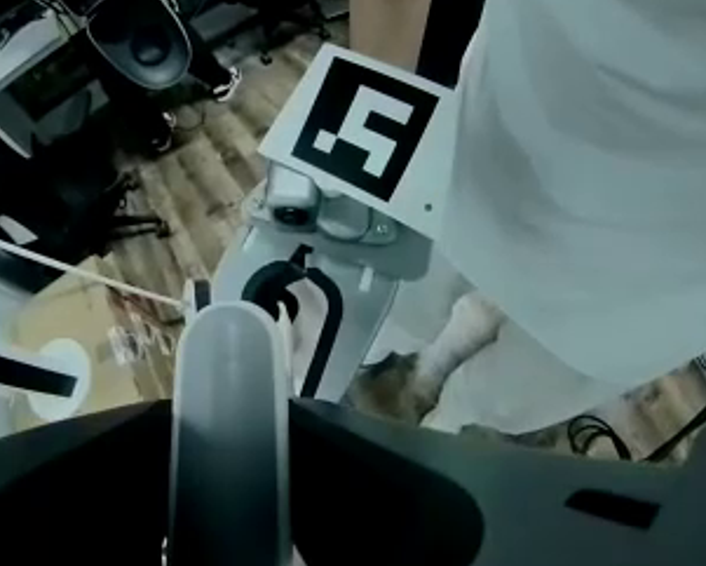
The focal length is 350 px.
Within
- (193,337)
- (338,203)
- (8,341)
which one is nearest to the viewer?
(193,337)

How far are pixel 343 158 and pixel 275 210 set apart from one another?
42 mm

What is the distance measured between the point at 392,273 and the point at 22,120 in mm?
2685

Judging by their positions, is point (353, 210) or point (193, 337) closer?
point (193, 337)

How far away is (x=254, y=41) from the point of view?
1.93 m

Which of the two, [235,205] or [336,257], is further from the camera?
[235,205]

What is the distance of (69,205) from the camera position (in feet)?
2.92

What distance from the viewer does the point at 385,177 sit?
0.16 m

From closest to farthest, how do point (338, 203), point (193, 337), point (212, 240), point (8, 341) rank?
point (193, 337) < point (338, 203) < point (8, 341) < point (212, 240)

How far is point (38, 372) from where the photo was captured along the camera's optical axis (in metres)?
0.65

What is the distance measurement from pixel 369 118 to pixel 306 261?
8.1 cm

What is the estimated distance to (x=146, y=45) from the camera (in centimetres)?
111.5

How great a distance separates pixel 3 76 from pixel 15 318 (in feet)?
3.89

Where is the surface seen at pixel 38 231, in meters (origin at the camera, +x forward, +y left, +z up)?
(0.863, 1.032, 0.144)

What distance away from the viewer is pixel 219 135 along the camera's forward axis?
1.65 meters

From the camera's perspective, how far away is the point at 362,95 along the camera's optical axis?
0.501ft

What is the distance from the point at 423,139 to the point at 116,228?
5.662 ft

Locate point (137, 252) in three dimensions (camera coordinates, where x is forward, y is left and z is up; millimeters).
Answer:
(1401, 969, 119)

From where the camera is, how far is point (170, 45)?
46.24 inches

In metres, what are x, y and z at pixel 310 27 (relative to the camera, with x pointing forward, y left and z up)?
(1.949, 0.177, 1.646)

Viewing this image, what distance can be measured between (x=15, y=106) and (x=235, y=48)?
5.257 feet

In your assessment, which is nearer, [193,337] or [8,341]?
[193,337]

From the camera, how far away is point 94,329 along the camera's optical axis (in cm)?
85.7
